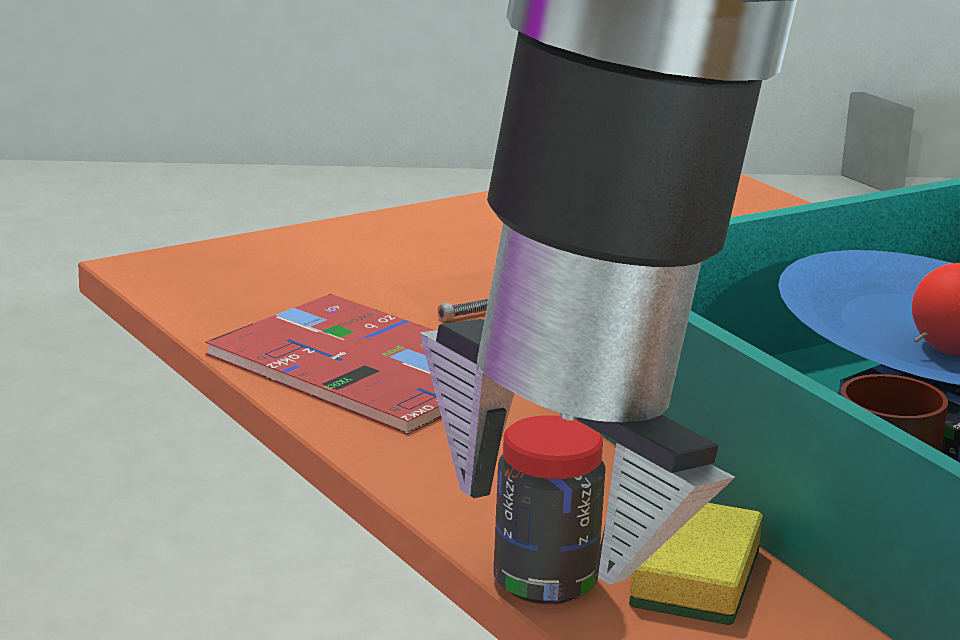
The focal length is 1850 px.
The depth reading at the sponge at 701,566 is 3.6 feet.
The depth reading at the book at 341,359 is 4.6 feet.
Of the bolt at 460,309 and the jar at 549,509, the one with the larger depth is the bolt.
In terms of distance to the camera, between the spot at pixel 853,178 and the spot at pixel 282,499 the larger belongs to the spot at pixel 853,178.
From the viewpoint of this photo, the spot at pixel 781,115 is 14.6 feet away.
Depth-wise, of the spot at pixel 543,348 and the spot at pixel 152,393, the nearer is the spot at pixel 543,348.
